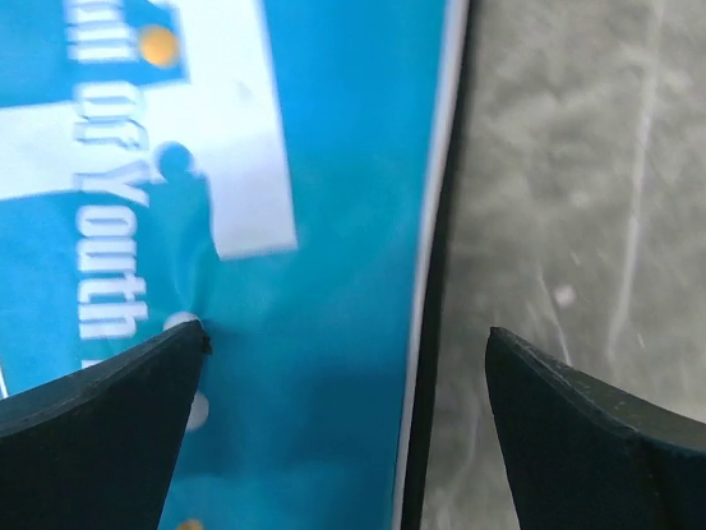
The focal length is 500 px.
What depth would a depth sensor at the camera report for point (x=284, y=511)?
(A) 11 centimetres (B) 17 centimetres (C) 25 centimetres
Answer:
(B)
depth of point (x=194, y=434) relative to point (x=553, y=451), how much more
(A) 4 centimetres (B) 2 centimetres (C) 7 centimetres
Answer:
(C)
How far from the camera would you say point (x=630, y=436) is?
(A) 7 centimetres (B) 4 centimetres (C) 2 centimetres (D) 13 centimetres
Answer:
(A)
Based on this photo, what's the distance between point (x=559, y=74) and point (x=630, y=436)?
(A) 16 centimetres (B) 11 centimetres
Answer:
(A)
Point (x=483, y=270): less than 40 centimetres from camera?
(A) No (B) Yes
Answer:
(B)
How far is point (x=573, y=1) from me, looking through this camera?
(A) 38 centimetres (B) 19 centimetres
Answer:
(B)
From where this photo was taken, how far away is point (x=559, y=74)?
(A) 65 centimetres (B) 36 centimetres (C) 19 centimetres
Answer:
(C)
